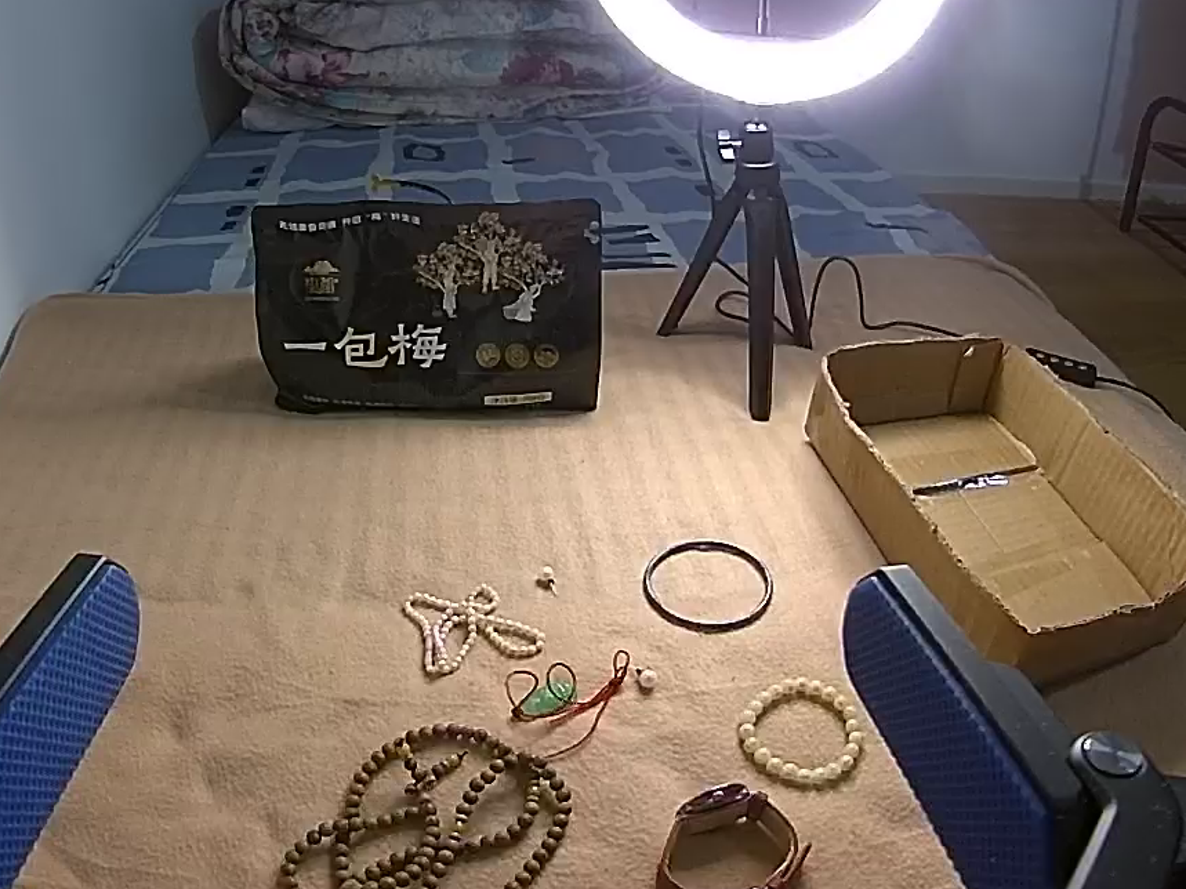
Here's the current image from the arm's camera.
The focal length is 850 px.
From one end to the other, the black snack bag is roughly 0.23 metres.
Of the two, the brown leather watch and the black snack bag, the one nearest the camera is the brown leather watch.
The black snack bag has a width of 0.14 metres.
